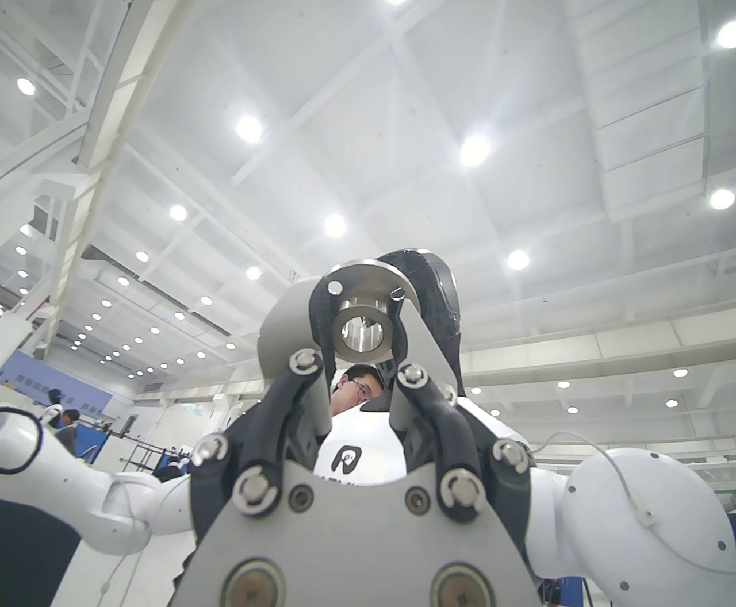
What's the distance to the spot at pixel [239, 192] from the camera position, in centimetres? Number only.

314.6

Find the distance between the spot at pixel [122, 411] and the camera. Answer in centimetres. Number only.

585.7

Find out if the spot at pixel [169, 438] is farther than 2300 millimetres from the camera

yes

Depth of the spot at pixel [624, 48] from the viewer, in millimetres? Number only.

1588

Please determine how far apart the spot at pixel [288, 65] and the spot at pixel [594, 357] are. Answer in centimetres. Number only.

456.0

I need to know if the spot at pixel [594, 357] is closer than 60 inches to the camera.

no

